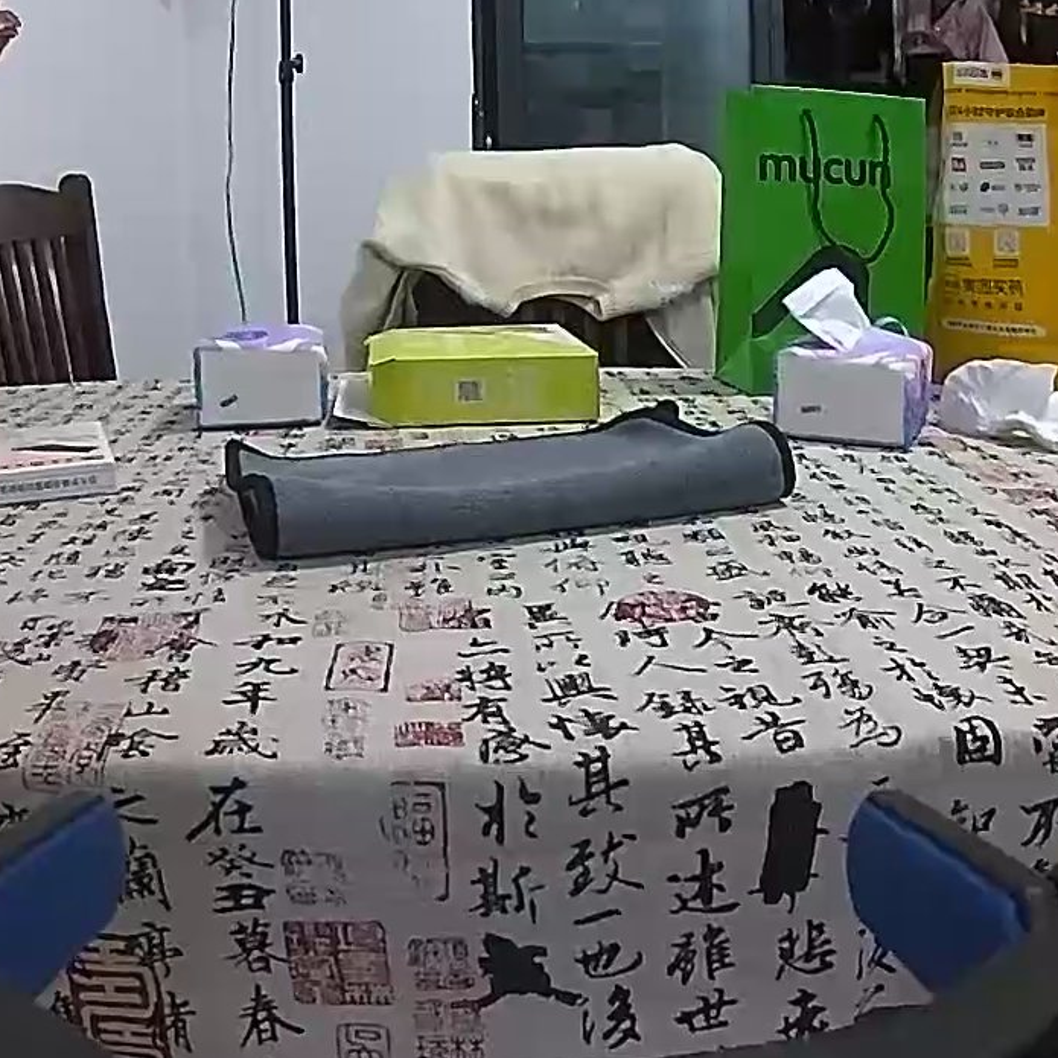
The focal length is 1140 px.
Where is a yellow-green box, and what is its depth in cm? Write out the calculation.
Position in the image: (484, 375)
Edge pixels: (367, 378), (599, 374)
Size in pixels = √((599 − 367)² + (378 − 374)²) = 232 px
Actual size ≈ 17.5 cm
Distance from the camera = focal length × actual size / size in pixels = 1140 × 17.5 / 232 = 86.0 cm
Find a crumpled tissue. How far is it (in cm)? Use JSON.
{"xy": [1013, 401], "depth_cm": 79.5}
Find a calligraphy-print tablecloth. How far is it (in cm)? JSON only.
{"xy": [649, 708], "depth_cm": 38.5}
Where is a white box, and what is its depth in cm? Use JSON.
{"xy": [38, 462], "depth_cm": 66.5}
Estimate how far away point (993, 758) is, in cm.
35.5
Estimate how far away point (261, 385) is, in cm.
85.4
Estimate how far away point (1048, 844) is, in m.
0.36
